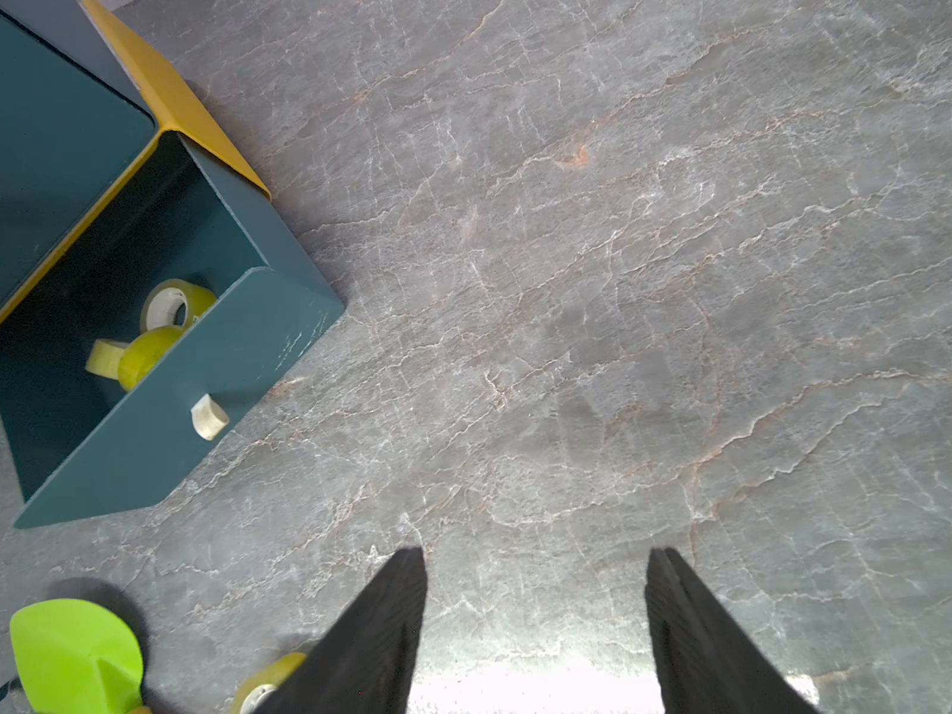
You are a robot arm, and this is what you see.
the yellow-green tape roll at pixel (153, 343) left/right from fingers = Left: 0.227 metres.
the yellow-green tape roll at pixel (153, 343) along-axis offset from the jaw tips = 0.150 metres.
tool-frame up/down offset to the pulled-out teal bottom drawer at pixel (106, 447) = Down: 0.052 metres.
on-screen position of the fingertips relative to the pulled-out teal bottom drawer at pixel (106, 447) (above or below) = Below.
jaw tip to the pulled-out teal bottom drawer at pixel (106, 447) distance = 0.255 metres.
